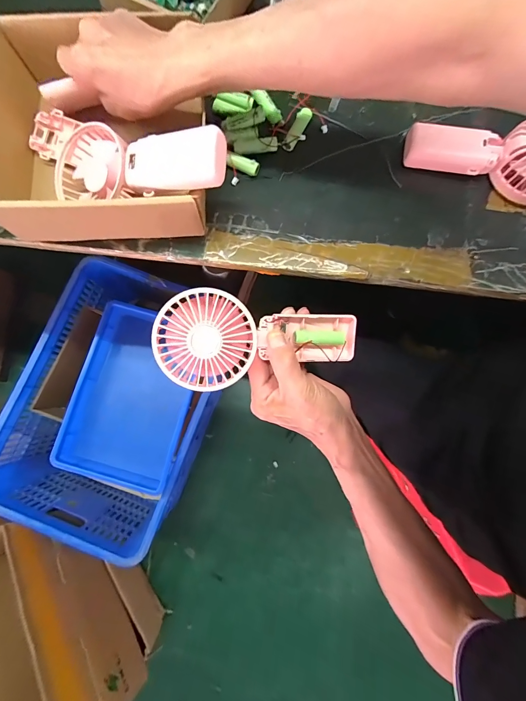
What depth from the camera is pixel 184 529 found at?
3.076 feet

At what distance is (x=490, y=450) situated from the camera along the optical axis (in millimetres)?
417

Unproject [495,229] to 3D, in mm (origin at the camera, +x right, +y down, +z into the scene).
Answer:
(261, -138, 361)

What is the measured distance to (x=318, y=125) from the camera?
360 mm

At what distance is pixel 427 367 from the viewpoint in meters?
0.467

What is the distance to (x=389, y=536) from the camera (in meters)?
0.298

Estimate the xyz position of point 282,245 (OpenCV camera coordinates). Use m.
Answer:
(0.020, -0.117, 0.343)

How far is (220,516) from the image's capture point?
0.962 m

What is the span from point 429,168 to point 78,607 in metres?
1.003

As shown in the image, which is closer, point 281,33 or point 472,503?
point 281,33

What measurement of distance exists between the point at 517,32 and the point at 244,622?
126.2 centimetres

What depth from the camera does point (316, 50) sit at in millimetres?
229

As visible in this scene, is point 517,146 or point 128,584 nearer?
point 517,146

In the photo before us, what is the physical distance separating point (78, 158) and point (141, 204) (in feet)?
0.405

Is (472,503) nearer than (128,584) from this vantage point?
Yes

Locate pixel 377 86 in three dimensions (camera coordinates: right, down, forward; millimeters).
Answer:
(90, -211, 245)

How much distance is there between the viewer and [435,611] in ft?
0.967

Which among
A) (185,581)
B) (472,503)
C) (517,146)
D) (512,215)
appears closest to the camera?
(517,146)

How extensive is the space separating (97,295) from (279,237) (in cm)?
61.4

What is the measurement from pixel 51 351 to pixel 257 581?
836 millimetres

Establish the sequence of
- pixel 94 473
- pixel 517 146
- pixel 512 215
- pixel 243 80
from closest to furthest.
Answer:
pixel 243 80 < pixel 517 146 < pixel 512 215 < pixel 94 473

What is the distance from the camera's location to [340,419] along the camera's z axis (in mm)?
287

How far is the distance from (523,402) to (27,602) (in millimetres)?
919
